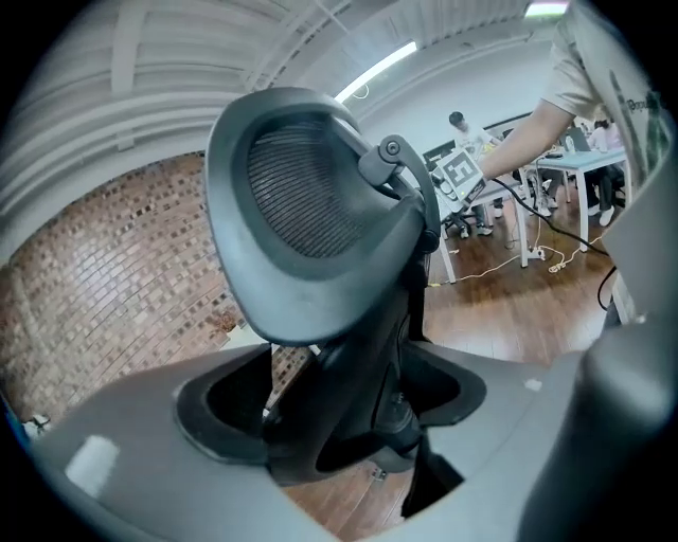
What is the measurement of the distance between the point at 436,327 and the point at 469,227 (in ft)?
5.756

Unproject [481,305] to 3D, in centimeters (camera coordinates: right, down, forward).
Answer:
(109.0, 28.9, 97.2)

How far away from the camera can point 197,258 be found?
37.52 inches

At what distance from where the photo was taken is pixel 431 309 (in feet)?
4.122

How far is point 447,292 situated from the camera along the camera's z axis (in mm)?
1304

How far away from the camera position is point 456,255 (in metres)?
1.666

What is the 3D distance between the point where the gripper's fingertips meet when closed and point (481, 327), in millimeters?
1260

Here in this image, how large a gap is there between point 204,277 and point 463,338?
1.880 m

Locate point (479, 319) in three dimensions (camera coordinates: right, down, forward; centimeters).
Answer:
(100.1, 36.8, 89.9)

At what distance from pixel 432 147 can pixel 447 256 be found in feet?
7.936

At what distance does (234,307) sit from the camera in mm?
1094

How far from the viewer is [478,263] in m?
1.339

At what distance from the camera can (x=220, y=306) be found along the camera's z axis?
101.9 centimetres

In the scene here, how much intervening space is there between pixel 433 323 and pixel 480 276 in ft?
2.151

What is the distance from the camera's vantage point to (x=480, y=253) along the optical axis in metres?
1.431

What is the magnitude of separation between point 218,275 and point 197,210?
572 mm

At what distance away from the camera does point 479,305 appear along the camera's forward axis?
98.4cm

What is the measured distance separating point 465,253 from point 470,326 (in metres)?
1.056

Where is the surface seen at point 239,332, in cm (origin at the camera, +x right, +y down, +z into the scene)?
(-76.8, 50.4, 106.7)
